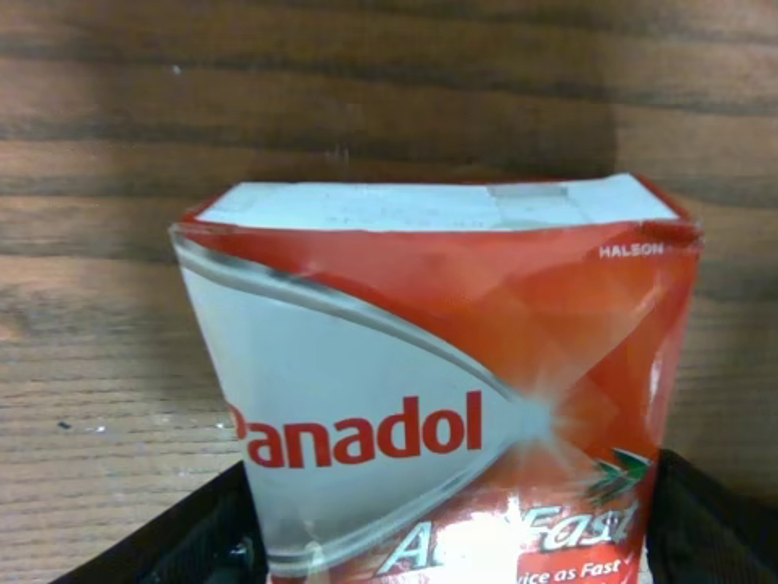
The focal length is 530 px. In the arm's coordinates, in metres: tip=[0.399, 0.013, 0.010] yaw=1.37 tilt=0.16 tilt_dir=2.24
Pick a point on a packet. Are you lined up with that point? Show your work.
Packet: pixel (443, 322)
Going straight down, the gripper lands at: (445, 479)
Gap right in the image ≈ -0.002 m
Gap up in the image ≈ 0.038 m
Image right, in the arm's axes = (cos(yaw), sin(yaw)) = (cos(1.37), sin(1.37)) = (0.199, 0.980)
Image up, in the arm's axes = (-sin(yaw), cos(yaw)) = (-0.980, 0.199)
Move = gap right × image right + gap up × image up = -0.002 × (0.199, 0.980) + 0.038 × (-0.980, 0.199) = (-0.038, 0.006) m
Target = tip + move = (0.399, 0.013) + (-0.038, 0.006) = (0.361, 0.019) m
Length of the move = √((-0.038)² + 0.006²) = 0.038 m
Lined up (within 0.02 m)? 0.038 ≥ 0.02, so no
